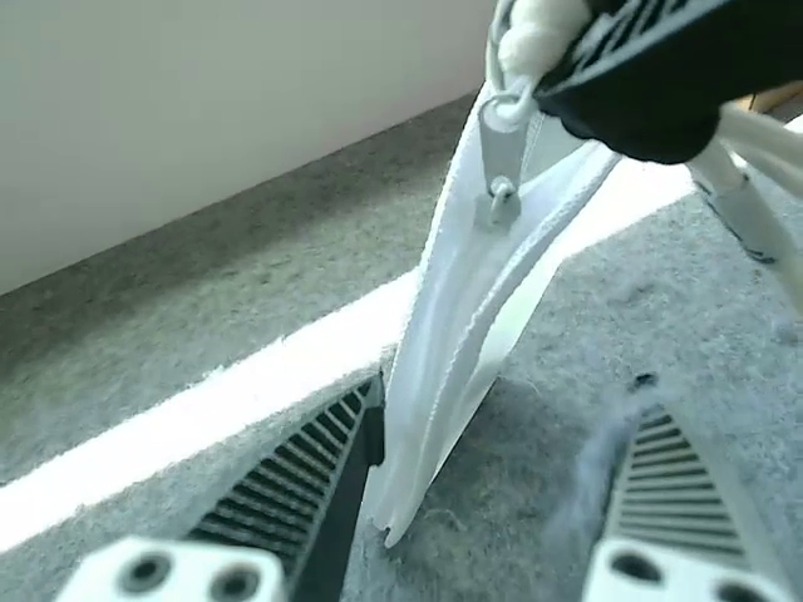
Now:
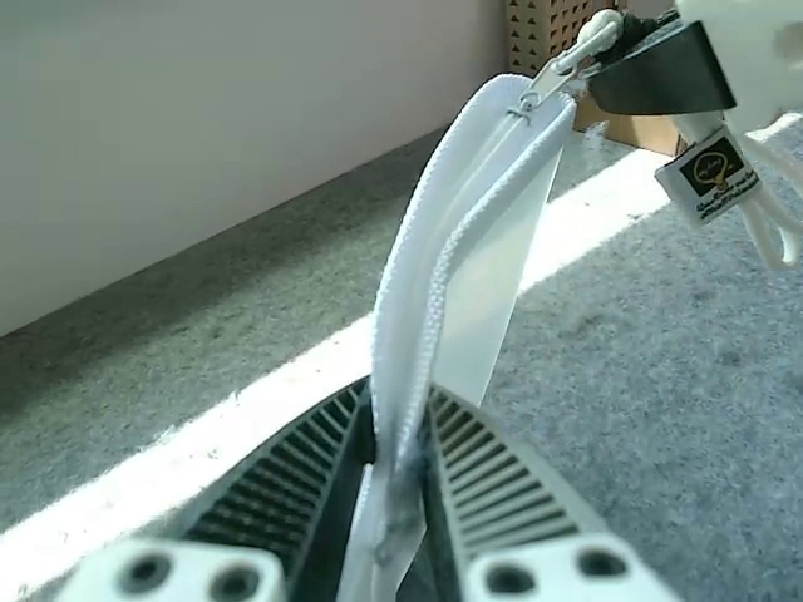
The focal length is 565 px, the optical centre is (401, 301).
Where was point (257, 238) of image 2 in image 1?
[306, 187]
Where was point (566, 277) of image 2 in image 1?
[618, 244]
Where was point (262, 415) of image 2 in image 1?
[308, 362]
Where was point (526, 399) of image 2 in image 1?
[570, 364]
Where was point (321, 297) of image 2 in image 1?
[368, 251]
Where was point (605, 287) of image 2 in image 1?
[660, 257]
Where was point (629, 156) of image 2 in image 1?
hidden
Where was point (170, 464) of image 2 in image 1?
[218, 402]
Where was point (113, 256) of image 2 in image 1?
[165, 197]
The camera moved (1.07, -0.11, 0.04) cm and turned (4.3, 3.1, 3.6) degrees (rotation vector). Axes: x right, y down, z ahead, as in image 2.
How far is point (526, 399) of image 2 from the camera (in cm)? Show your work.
Same point in image 1: (570, 364)
Lens distortion: small
Corrected for the turn = (570, 364) rotated by (-4.3, -3.1, -3.6) degrees = (544, 396)
Parallax in x = 544 − 526 = 18 px
Pixels from centre = 544 − 401 = 143 px
Depth = (focal length × move right − pixels from centre × move ahead) / parallax = (565 × 1.07 − 143 × 0.04) / 18 = (604.55 − 5.72) / 18 = 598.83 / 18 = 33.3 cm
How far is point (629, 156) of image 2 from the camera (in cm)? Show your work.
Same point in image 1: hidden, so can't triangulate
Estimated depth ≈ 51.5 cm
